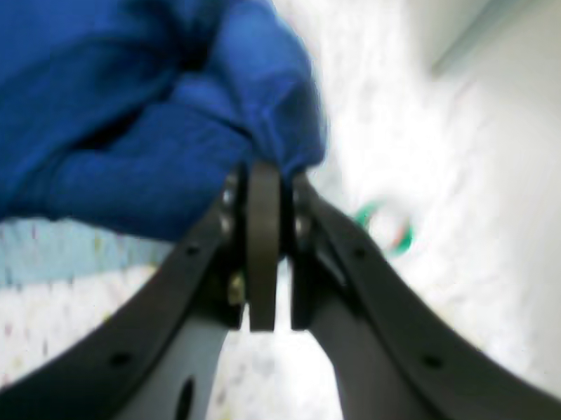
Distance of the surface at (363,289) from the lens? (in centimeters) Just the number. 7.2
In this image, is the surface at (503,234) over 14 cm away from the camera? Yep.
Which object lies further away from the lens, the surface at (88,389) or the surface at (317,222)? surface at (317,222)
